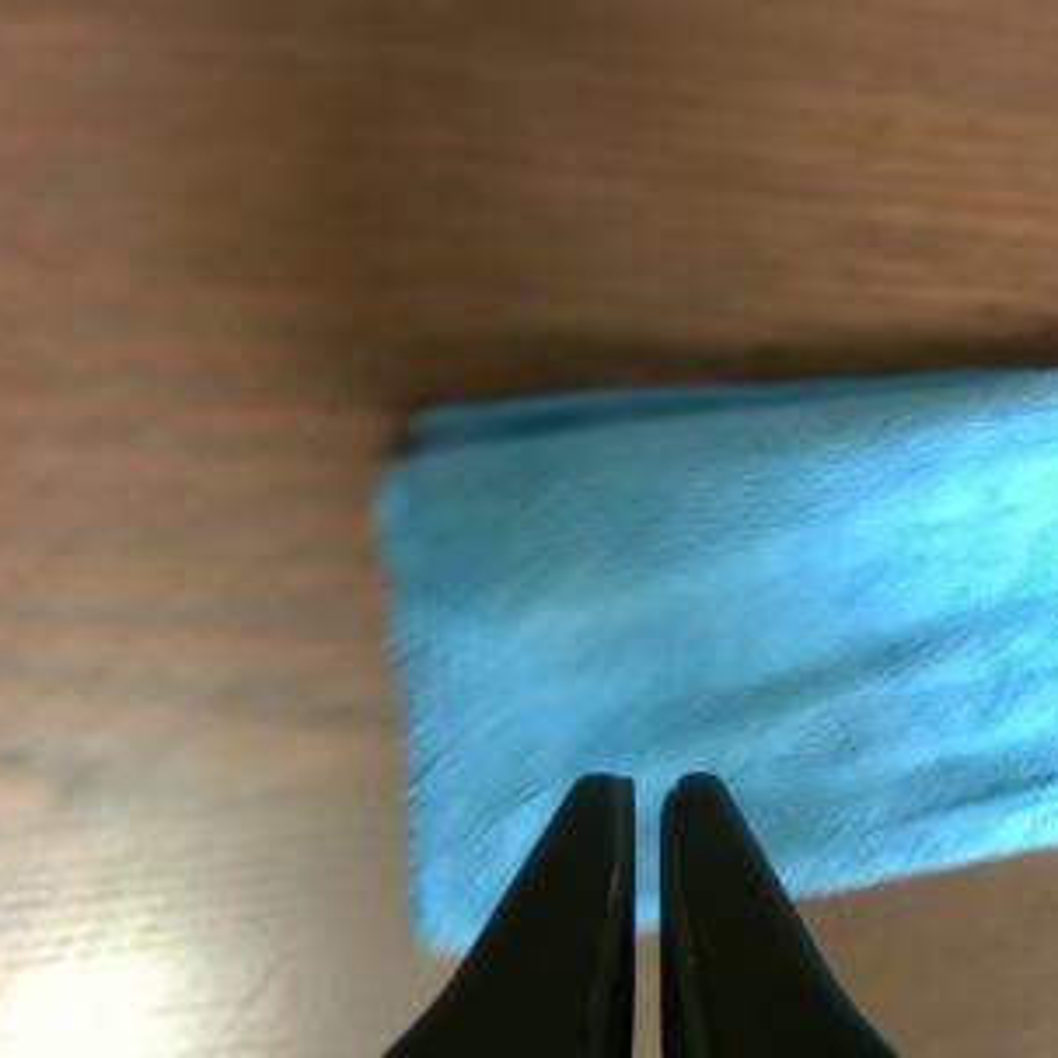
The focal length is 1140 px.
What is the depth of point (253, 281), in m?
0.210
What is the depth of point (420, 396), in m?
0.219
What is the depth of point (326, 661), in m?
0.214
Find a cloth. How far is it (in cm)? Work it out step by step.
Pixel: (1024, 609)
Edges: (1009, 374), (1054, 843)
Span in pixels = √((1054 - 1009)² + (843 - 374)²) = 471 px
Real span ≈ 10.2 cm
Distance = focal length × real span / span in pixels = 1140 × 10.2 / 471 = 24.7 cm
